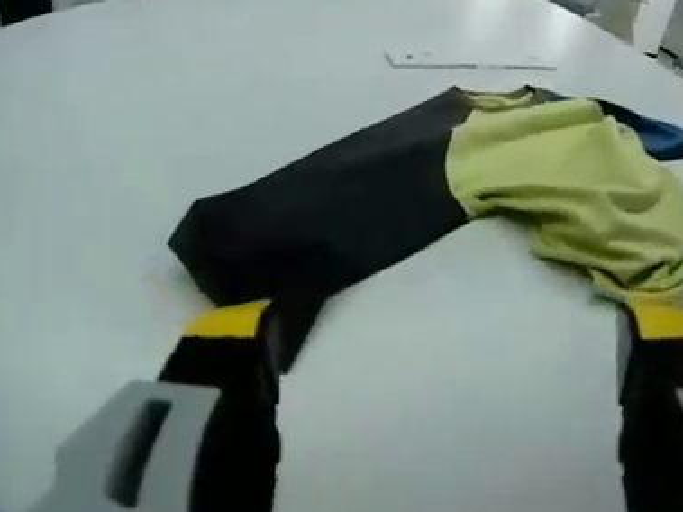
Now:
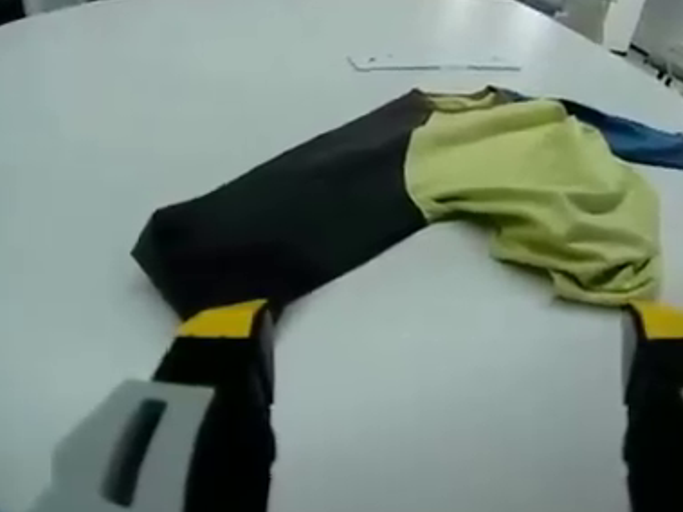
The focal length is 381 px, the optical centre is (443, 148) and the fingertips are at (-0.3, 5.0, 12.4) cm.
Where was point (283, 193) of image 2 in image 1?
[323, 188]
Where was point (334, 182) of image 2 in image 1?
[372, 178]
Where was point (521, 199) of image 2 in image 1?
[562, 197]
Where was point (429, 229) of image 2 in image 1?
[470, 226]
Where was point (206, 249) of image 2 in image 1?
[245, 241]
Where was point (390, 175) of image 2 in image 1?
[430, 172]
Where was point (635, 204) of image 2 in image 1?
[670, 205]
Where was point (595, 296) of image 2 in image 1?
[633, 295]
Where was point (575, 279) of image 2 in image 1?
[614, 278]
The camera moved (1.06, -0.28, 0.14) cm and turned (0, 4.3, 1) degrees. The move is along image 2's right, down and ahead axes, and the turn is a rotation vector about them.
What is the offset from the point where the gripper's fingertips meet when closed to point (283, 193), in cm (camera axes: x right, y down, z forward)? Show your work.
Match in image 1: (323, 188)
Lens distortion: small
With the camera's turn undone = (323, 188) rotated by (0, -4.3, -1) degrees = (291, 191)
Parallax in x = 291 − 283 = 8 px, too small to triangulate
Depth ≈ 28.1 cm
Right of the camera ≈ -12.6 cm
Down from the camera ≈ 3.6 cm
Offset = (right, down, depth) − fingertips = (-12.6, 3.6, 28.1) − (-0.3, 5.0, 12.4) = (-12.3, -1.4, 15.7) cm
Between the fingers? no
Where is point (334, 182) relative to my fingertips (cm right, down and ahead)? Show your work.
Match in image 1: (372, 178)
Lens distortion: too large to triangulate
Depth ≈ 30.4 cm
Right of the camera ≈ -9.0 cm
Down from the camera ≈ 2.8 cm
Offset = (right, down, depth) − fingertips = (-9.0, 2.8, 30.4) − (-0.3, 5.0, 12.4) = (-8.7, -2.2, 18.0) cm
Between the fingers? no
